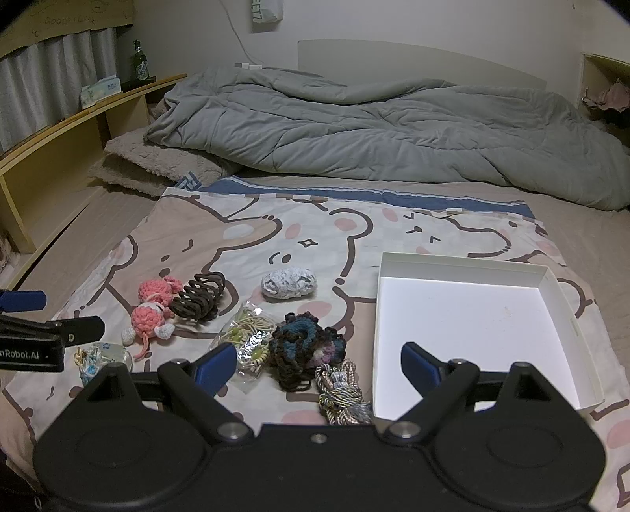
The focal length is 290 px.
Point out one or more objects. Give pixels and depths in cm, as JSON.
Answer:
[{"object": "dark crocheted scrunchie", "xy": [305, 348], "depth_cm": 31.9}, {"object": "white box", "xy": [567, 315], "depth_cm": 33.5}]

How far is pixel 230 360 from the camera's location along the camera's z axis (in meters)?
0.118

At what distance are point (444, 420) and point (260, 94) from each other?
3.445 ft

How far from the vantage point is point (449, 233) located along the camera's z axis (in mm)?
558

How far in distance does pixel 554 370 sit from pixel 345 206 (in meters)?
0.517

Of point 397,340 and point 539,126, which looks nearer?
point 397,340

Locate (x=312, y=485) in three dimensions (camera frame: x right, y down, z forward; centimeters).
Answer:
(-0.2, 3.7, 4.1)

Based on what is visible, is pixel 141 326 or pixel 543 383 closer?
pixel 543 383

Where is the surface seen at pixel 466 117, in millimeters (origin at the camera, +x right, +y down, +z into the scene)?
(513, -558, 845)

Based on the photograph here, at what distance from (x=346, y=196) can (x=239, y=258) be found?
0.980 feet

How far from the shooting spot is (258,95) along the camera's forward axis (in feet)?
2.782

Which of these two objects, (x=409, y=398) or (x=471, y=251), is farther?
(x=471, y=251)

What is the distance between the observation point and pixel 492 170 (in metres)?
0.728

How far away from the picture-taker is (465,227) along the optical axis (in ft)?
1.859

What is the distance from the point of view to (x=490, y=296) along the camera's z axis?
427 millimetres

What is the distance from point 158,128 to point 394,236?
2.265ft

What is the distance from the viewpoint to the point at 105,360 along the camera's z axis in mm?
315

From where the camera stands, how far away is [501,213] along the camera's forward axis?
1.905 feet
